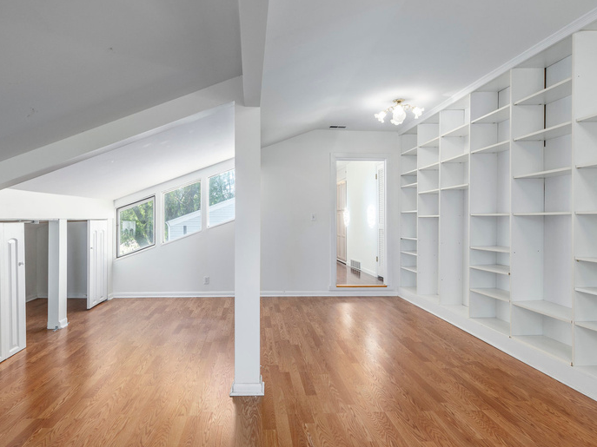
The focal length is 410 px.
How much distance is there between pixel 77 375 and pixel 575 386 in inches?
148

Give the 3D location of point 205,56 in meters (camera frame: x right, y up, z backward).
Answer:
(-0.57, 1.01, -2.41)

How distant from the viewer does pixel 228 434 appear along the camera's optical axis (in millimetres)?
2348

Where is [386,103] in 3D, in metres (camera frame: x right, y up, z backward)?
(1.03, 1.45, -5.04)

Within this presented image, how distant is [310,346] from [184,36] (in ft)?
9.94

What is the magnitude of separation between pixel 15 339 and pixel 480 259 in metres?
4.80

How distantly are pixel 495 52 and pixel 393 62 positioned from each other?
32.2 inches

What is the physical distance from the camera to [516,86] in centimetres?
386

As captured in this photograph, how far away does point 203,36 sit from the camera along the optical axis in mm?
2133

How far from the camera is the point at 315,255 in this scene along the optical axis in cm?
657

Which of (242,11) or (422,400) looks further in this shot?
(422,400)

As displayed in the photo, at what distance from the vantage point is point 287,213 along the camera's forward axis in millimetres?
6520

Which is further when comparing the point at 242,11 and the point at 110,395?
the point at 110,395

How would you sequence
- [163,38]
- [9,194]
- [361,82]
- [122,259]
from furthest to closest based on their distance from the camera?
[122,259]
[361,82]
[9,194]
[163,38]

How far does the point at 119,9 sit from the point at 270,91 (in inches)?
83.8

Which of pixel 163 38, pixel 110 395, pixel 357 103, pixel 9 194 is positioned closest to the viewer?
pixel 163 38

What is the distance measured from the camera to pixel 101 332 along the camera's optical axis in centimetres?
433

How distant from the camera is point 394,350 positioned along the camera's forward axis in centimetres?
398

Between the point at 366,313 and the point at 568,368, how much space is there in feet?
8.25

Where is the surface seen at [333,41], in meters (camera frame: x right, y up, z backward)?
(0.23, 1.27, -2.87)

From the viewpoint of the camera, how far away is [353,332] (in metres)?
4.56

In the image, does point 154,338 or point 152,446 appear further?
point 154,338

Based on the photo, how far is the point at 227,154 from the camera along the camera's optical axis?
6186 mm
